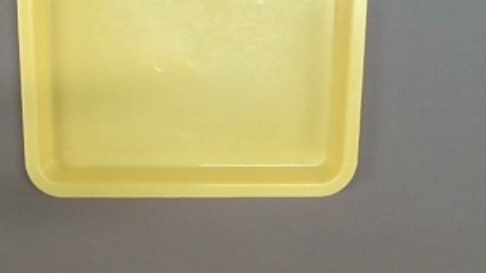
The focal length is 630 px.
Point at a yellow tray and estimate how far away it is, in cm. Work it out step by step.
Location: (192, 54)
Opposite edges: (21, 61), (362, 61)
Apparent span = 362 - 21 = 341 px
True span ≈ 33.3 cm
Depth = focal length · true span / apparent span = 630 · 33.3 / 341 = 61.5 cm
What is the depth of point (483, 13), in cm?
61.6
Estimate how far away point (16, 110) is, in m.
0.644
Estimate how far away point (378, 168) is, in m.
0.651
